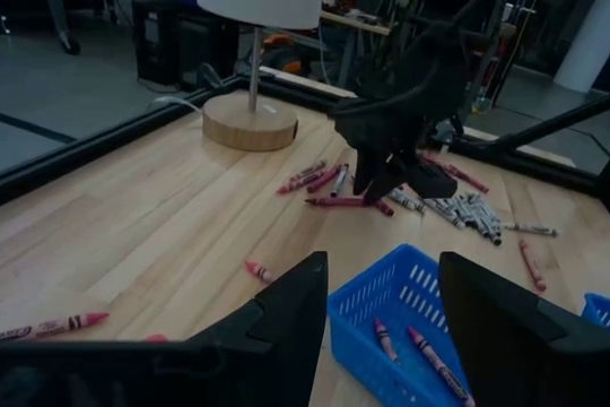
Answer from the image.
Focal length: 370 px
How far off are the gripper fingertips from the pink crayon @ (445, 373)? 0.217 metres.
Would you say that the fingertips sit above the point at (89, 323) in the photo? Yes.
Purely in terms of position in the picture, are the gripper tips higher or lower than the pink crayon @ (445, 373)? Higher.
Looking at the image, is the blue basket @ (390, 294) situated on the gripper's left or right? Right.
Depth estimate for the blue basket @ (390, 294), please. 0.334 metres.
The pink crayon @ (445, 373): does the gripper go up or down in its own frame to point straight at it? Down.
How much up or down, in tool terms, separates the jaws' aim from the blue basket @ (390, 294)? Down by 0.134 metres.
